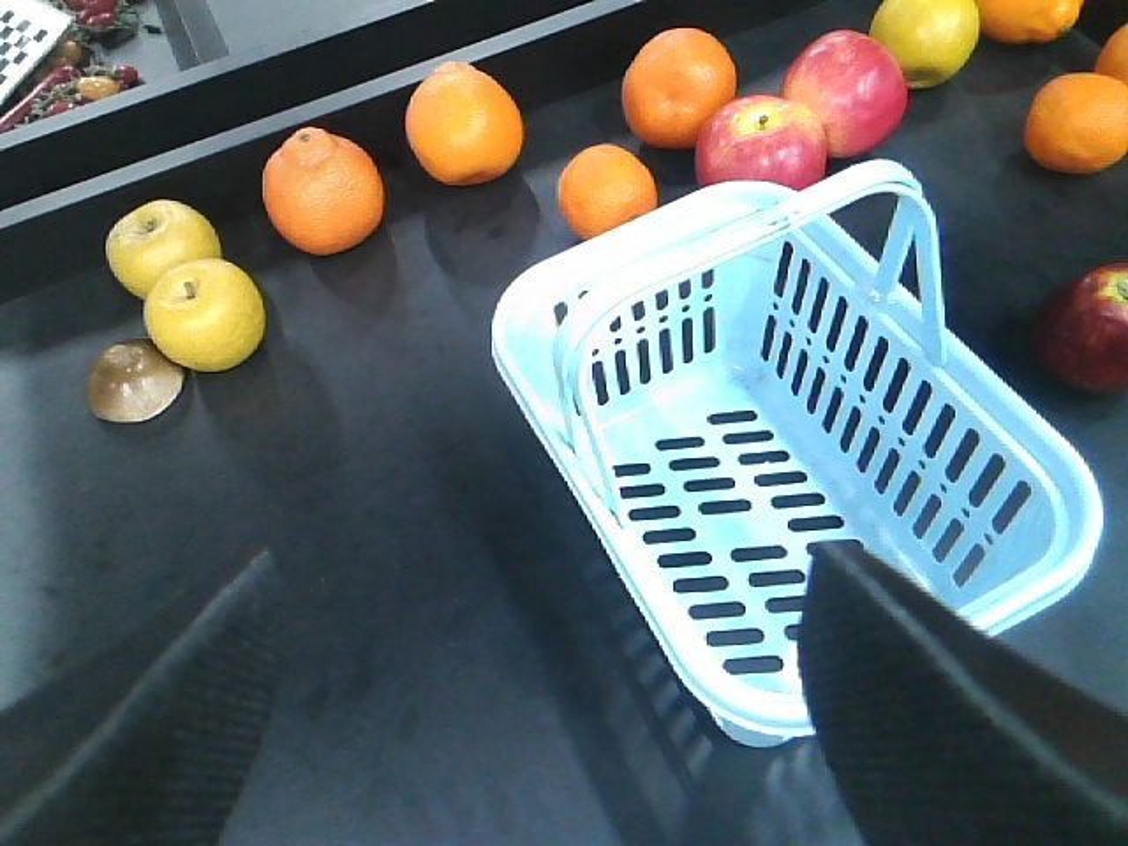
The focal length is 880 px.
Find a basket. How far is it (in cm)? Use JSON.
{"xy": [742, 388], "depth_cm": 59.5}
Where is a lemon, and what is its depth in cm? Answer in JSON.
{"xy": [929, 36], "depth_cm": 69.0}
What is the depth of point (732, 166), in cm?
62.6
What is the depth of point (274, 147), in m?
0.730
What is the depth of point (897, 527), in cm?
51.4
